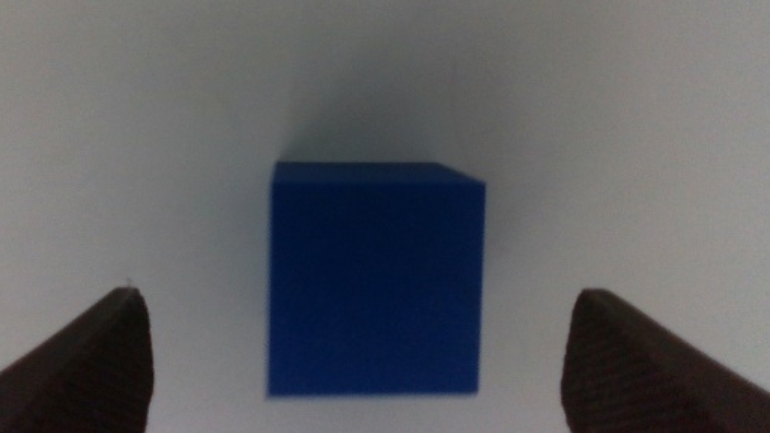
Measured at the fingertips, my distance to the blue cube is three centimetres.
